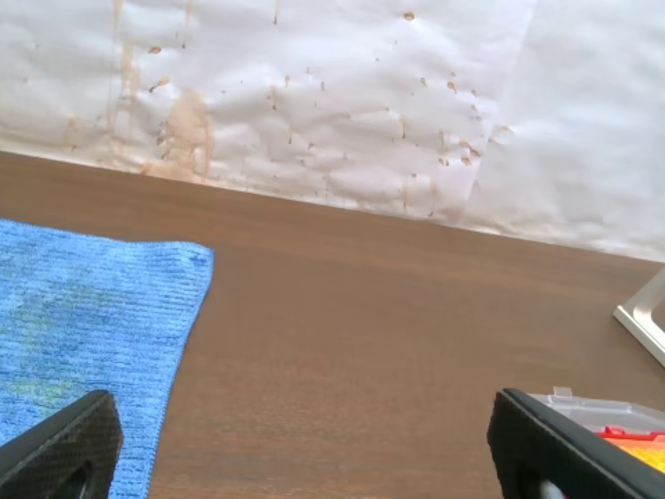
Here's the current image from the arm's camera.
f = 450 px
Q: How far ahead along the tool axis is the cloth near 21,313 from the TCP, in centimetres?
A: 18.8 cm.
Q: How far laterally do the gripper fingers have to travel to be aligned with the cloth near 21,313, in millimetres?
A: Close to 212 mm to the left.
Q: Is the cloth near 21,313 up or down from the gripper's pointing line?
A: It's down in the gripper's frame.
